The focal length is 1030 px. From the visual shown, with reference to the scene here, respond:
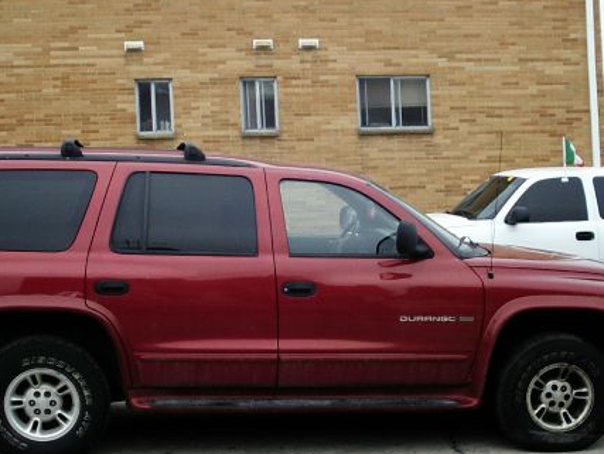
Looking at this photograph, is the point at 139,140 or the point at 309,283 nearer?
the point at 309,283

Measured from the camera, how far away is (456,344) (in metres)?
6.22

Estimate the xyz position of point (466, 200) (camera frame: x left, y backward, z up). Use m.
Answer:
(-2.05, -12.95, 0.34)

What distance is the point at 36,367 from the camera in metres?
5.98

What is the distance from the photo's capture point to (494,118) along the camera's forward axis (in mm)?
20592

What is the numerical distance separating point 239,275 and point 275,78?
47.1 feet

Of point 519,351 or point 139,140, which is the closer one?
point 519,351

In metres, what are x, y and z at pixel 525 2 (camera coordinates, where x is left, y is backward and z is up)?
(-4.46, -20.71, 4.49)

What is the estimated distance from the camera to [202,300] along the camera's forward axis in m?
6.02

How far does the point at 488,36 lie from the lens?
20556mm

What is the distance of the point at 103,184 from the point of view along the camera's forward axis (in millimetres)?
6213

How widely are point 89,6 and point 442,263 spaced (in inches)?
592

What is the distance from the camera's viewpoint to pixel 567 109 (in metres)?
20.9

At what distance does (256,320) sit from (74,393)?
1.16 metres

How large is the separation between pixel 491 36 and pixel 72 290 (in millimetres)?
16021

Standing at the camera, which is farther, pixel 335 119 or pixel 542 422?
pixel 335 119

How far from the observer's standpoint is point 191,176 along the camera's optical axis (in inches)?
249

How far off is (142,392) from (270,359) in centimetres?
80

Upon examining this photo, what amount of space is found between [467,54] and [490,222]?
31.2 feet

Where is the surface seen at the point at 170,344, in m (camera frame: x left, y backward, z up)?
(0.77, -6.02, -0.69)

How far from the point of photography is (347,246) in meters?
6.27
